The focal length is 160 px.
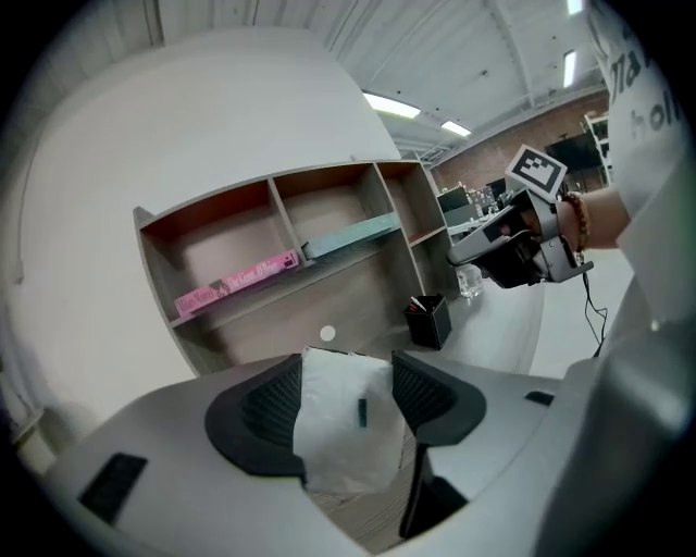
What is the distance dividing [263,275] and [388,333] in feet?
1.526

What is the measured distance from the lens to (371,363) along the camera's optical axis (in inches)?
3.63

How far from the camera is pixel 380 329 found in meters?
0.581

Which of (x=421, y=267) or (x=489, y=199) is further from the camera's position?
(x=489, y=199)

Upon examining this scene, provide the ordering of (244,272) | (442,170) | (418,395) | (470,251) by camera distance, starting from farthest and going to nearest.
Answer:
(442,170) > (244,272) > (470,251) > (418,395)

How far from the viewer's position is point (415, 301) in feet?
1.467

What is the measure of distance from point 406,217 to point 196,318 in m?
0.801

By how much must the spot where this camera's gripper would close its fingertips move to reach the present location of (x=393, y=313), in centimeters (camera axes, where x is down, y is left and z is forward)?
(9.5, -16.8, 50.0)

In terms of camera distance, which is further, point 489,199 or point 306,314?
point 489,199

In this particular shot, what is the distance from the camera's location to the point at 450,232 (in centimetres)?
239.5

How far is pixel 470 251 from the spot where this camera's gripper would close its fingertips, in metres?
0.180

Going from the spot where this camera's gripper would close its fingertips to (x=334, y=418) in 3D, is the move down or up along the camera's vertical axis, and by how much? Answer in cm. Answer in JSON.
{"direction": "down", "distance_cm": 2.3}

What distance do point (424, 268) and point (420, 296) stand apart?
10.63 inches

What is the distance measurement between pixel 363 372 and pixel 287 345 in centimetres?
42.0

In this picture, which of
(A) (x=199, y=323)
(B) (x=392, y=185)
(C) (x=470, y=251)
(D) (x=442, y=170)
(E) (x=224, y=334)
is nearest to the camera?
(C) (x=470, y=251)

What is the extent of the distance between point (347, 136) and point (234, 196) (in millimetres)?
525

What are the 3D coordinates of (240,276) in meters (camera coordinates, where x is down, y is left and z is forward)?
(0.003, 0.182, 0.252)

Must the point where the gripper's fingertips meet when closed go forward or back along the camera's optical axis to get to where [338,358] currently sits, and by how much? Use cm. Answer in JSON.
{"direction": "back", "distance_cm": 1.9}

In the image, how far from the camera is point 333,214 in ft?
1.690

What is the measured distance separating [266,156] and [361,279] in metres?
0.508

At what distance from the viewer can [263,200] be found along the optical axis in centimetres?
39.3

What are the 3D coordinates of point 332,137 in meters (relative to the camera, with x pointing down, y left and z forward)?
(-0.529, 0.058, 0.520)

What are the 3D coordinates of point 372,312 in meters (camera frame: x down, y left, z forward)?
(0.133, -0.088, 0.567)

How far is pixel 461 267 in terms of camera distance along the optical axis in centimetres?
53.8

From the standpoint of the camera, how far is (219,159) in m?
0.355

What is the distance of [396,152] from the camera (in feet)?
2.182

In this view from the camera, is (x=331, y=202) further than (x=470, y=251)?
Yes
